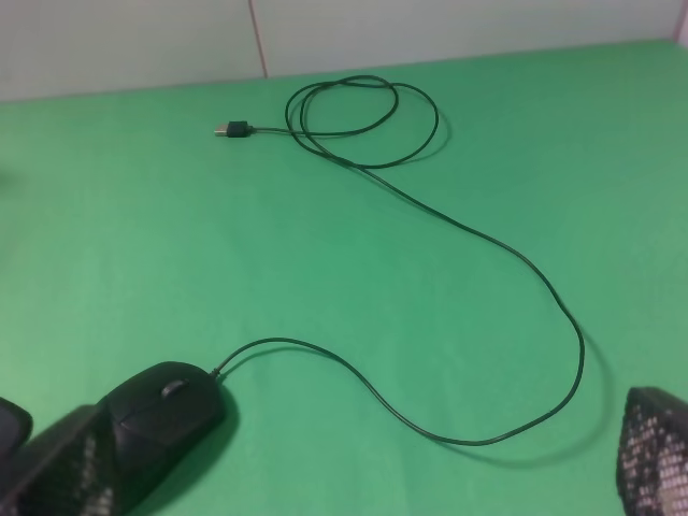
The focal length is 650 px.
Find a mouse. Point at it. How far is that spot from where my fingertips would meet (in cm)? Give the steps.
Where the fingertips would meet: pixel (366, 428), depth ≈ 12.0 cm
Mouse: pixel (168, 405), depth ≈ 38.6 cm
Ahead = object depth - fingertip depth = 38.6 - 12.0 = 26.6 cm
Right of the fingertips ≈ -10.7 cm
Down from the fingertips ≈ 5.4 cm
Straight-line distance = √(ahead² + right² + down²) = √(26.6² + (-10.7)² + 5.4²) = 29.2 cm
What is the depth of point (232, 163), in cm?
58.5
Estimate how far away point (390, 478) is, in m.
0.372
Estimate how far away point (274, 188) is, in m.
0.557
